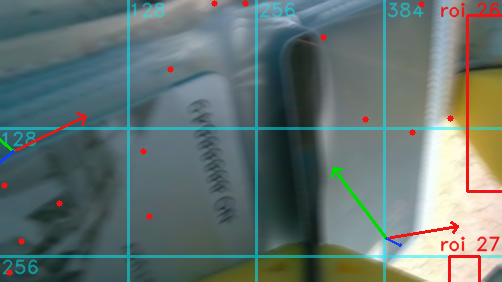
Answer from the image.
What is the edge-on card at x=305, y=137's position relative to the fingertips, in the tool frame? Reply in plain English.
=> The fingertips need to go 0.002 m to the left, 0.033 m up and 0.002 m forward.
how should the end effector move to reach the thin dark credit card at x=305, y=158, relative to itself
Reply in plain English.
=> 0.002 m to the left, 0.028 m up and 0.001 m forward to get there.
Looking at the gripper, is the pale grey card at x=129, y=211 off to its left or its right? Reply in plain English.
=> From what I can see, left.
